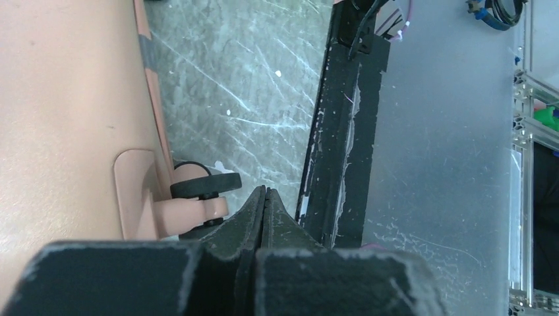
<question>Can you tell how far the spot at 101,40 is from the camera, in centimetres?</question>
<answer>17.4 cm</answer>
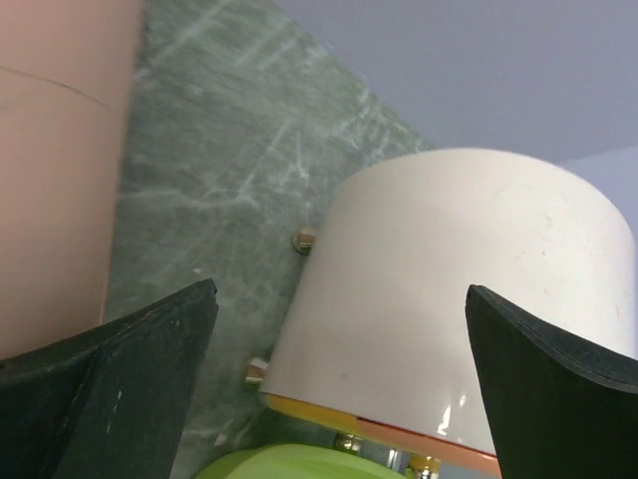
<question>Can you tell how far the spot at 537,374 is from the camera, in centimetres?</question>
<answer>8.6 cm</answer>
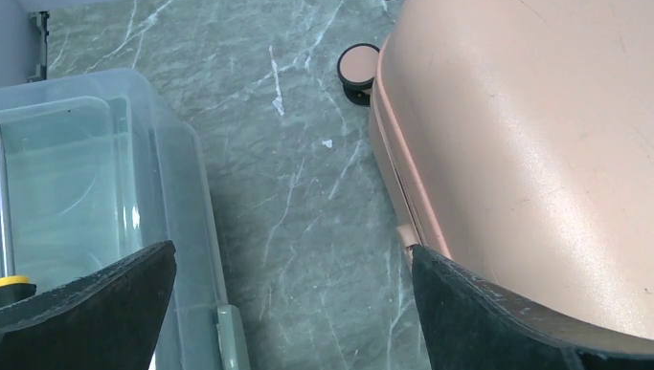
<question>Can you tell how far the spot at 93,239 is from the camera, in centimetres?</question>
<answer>24.4 cm</answer>
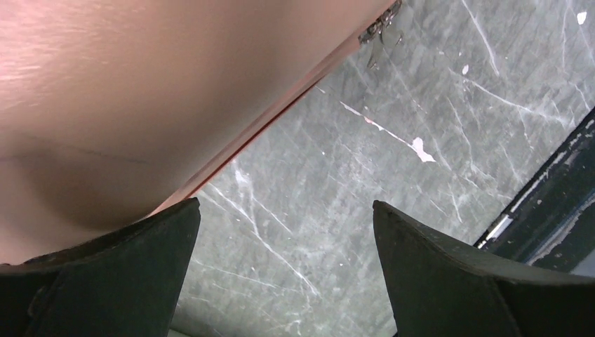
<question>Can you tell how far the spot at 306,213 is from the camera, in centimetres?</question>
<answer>31.9 cm</answer>
